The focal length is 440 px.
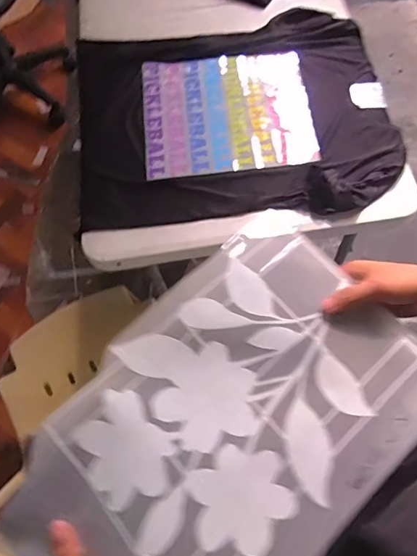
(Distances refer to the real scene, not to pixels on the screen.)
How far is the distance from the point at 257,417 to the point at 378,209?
1.542 feet

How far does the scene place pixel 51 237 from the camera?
1.57m

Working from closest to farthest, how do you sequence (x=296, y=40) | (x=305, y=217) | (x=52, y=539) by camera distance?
(x=52, y=539)
(x=305, y=217)
(x=296, y=40)

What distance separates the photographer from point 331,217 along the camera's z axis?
74.9 centimetres

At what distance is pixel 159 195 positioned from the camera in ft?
2.61

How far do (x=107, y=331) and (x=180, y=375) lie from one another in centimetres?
62.6

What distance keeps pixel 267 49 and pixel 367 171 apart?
373mm

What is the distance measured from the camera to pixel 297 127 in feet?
2.80

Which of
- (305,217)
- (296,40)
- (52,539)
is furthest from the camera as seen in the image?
(296,40)

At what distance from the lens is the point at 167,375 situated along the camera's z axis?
0.46 metres

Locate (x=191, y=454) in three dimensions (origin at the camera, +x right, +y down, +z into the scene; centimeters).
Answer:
(-1.5, 16.6, 42.8)

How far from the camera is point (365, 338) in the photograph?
462 mm

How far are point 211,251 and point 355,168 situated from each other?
30.2 centimetres

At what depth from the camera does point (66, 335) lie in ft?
3.43

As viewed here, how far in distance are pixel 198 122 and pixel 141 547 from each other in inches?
27.74

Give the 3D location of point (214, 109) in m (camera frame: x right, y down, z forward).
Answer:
(0.012, -0.336, 0.857)

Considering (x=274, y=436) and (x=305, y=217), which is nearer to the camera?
(x=274, y=436)

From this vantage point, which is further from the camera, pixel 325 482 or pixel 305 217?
pixel 305 217

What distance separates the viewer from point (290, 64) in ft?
2.88

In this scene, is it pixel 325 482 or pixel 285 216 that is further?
pixel 285 216

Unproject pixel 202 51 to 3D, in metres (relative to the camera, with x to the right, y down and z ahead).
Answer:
(-0.012, -0.484, 0.913)

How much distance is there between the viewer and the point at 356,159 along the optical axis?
30.75 inches

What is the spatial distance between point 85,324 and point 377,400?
75.6cm
